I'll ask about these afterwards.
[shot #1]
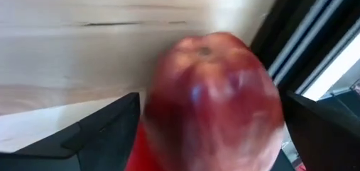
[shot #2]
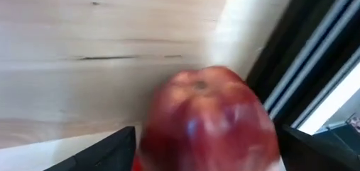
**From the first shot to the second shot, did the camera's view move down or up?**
Up

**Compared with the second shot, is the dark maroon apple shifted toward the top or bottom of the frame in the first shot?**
Top

